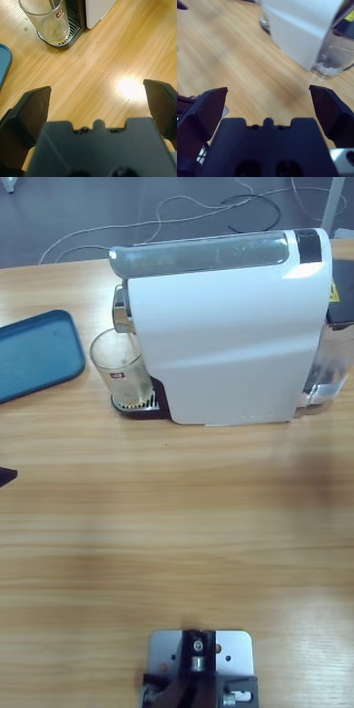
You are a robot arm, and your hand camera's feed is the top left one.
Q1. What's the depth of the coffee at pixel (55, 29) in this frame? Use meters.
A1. 0.239 m

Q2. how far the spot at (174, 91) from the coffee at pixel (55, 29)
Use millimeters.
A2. 229 mm

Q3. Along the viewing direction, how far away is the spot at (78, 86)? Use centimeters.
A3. 28.5 cm

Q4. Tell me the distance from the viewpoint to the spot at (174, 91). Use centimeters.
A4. 8.1 cm

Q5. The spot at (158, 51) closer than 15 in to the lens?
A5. yes

